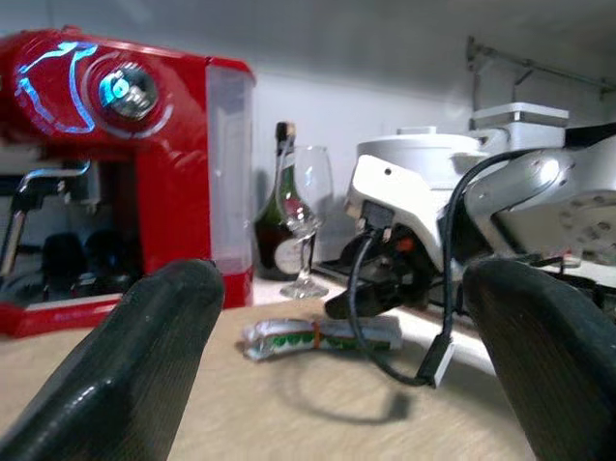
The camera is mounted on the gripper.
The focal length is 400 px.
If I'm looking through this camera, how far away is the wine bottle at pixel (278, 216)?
about 578 mm
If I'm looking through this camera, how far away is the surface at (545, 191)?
about 233 mm
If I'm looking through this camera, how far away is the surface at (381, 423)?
about 240 mm
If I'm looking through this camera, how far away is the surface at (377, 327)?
about 339 mm
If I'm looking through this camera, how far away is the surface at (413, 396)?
about 268 mm
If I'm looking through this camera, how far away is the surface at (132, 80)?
about 344 mm
